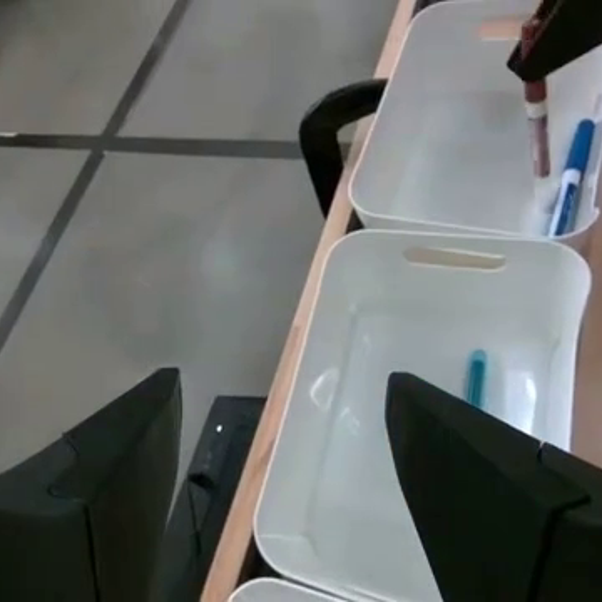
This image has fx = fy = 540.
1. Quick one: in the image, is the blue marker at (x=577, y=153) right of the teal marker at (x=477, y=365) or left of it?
right
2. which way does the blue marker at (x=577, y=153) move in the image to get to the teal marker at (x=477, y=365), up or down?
down
